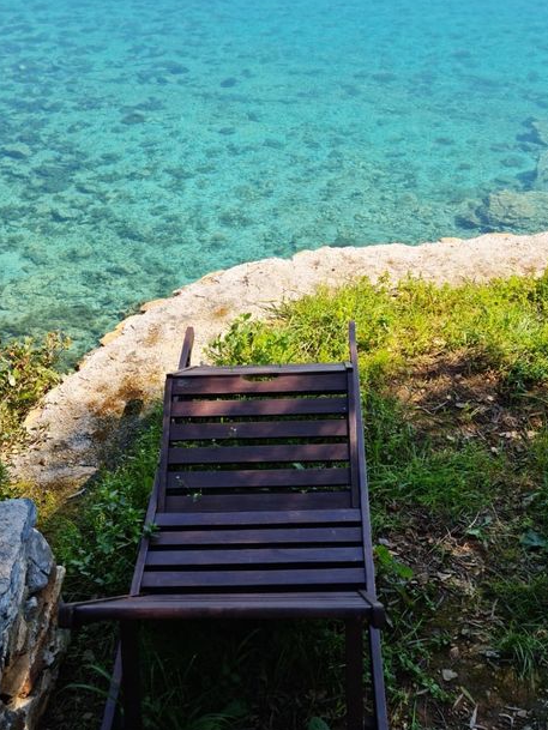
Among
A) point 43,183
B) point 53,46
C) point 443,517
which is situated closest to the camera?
point 443,517

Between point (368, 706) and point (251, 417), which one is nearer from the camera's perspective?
point (368, 706)

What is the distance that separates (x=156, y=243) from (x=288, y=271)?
2.71 meters

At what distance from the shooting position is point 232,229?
900 cm

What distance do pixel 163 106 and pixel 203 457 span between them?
8239mm

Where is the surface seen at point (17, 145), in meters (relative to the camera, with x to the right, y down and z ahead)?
(-2.89, -2.47, 10.45)

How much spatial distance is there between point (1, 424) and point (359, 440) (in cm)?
218

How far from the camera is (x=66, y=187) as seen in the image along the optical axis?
966 centimetres

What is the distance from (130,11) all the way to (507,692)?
12637mm

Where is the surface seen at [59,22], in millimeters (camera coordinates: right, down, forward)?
(-3127, -4998, 13522)

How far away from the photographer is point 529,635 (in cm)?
358

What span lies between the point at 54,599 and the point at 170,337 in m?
2.58

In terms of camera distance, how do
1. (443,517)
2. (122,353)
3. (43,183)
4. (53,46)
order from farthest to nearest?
(53,46) → (43,183) → (122,353) → (443,517)

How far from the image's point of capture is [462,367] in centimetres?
514

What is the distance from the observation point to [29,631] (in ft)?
10.8

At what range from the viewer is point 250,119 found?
1099 cm

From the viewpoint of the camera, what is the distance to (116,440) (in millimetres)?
5003

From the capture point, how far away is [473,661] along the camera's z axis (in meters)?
3.56

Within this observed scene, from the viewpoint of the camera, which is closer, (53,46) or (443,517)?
(443,517)

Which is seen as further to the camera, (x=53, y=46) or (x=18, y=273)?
(x=53, y=46)

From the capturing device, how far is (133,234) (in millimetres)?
8882

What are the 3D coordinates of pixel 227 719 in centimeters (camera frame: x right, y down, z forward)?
(-17, 128, 332)

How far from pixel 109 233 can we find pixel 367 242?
247 centimetres
